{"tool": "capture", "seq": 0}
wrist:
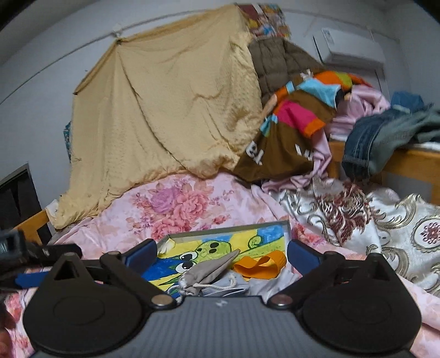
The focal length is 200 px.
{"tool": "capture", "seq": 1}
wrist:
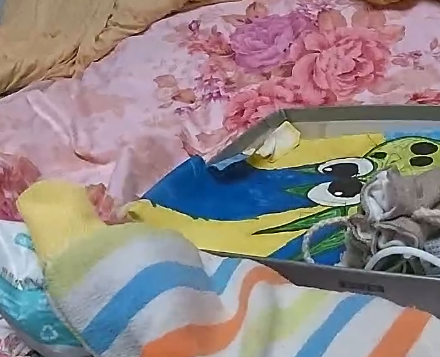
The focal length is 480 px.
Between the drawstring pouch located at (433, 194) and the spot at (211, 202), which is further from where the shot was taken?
The spot at (211, 202), it's more distant.
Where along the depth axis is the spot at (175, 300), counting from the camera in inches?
6 in or so.
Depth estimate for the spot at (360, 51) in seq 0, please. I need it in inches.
Roughly 44 in.
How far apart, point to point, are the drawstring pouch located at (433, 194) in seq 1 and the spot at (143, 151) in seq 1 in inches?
Estimated: 12 in.
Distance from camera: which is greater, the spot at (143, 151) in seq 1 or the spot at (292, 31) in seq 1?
The spot at (292, 31) in seq 1 sits farther back.
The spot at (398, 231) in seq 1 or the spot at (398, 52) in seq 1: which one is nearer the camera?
It's the spot at (398, 231) in seq 1.
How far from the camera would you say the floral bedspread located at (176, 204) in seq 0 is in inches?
Approximately 30 in.
